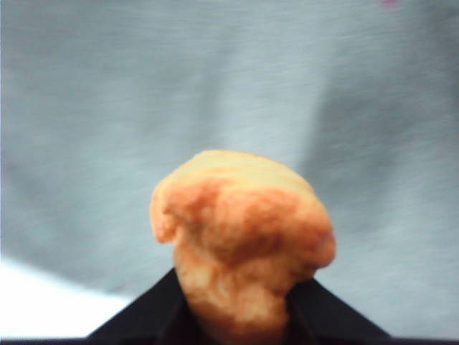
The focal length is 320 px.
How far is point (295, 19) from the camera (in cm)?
21.8
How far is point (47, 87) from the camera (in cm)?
26.5
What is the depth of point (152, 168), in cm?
25.1
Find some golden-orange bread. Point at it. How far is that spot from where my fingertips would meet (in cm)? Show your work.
Where the fingertips would meet: at (237, 249), depth ~ 12.3 cm
Golden-orange bread: at (240, 245), depth ~ 7.4 cm
Forward = object depth - fingertip depth = 7.4 - 12.3 = -4.9 cm
Right of the fingertips ~ 0.0 cm
Down from the fingertips ~ -1.3 cm
Straight-line distance = sqrt(forward**2 + right**2 + down**2) = sqrt((-4.9)**2 + 0.0**2 + (-1.3)**2) = 5.1 cm
